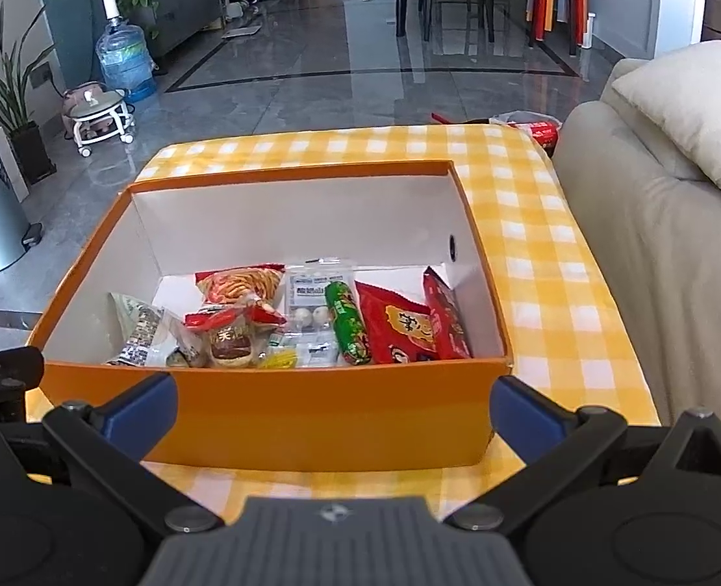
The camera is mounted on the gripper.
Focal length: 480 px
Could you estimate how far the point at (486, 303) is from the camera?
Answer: 29.9 cm.
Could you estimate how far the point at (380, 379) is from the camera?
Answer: 24.6 cm.
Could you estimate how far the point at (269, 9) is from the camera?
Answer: 365.3 cm.
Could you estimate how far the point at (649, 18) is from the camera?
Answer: 173.4 cm.
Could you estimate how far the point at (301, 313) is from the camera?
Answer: 40.4 cm.
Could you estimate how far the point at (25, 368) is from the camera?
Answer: 16.2 cm.
